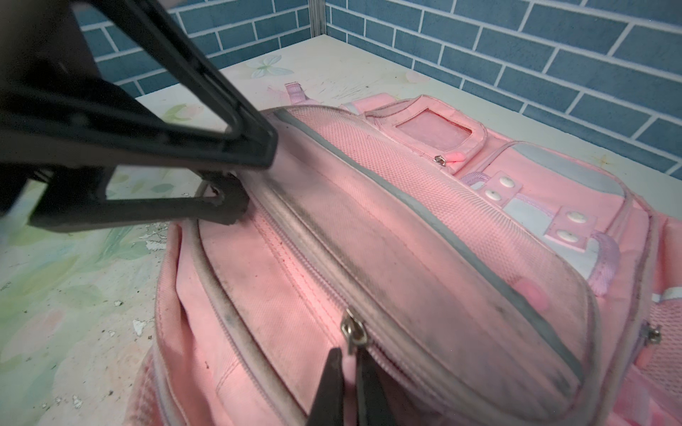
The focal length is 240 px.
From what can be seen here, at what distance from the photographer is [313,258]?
99 mm

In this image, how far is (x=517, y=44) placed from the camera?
402 mm

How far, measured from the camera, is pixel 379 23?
1.833 ft

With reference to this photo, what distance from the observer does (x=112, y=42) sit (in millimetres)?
431

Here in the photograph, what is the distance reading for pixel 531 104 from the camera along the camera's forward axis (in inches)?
16.89

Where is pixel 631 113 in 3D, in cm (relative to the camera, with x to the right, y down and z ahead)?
(41.4, -15.1, 34.8)

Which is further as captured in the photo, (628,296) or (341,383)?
(628,296)

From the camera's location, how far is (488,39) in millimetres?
425

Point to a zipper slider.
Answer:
[352,331]

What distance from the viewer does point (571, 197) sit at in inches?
8.28

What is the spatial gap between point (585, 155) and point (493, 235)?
0.360 metres

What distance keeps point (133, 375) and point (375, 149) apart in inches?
9.95

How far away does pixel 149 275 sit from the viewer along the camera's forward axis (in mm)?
241

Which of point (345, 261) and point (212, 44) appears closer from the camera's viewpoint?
point (345, 261)

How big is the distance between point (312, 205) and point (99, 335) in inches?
9.42

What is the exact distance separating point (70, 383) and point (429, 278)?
28.6cm

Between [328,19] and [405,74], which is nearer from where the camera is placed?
[405,74]

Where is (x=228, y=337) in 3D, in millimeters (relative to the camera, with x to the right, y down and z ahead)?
(-48, 43, 96)
